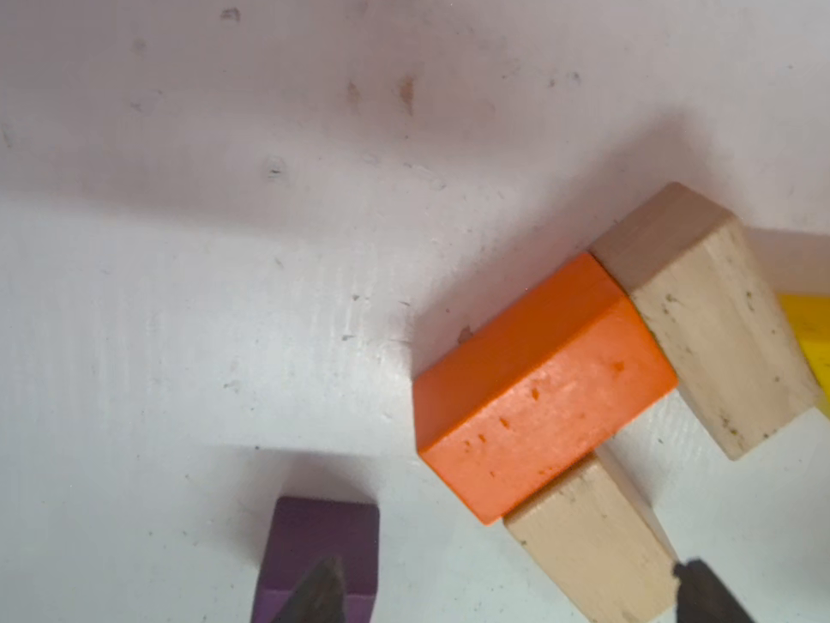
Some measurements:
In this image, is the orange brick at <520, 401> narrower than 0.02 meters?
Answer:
no
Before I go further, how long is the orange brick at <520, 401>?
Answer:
0.058 meters
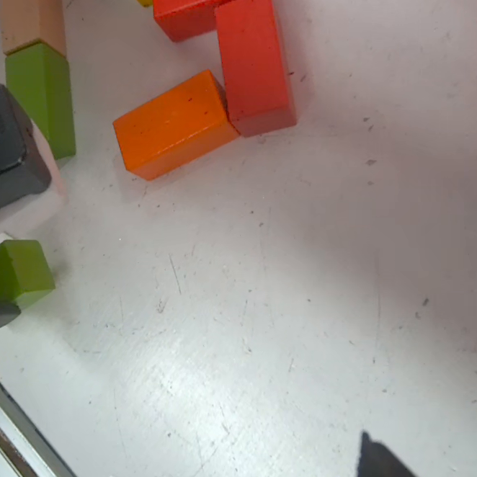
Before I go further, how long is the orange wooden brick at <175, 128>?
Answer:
0.060 meters
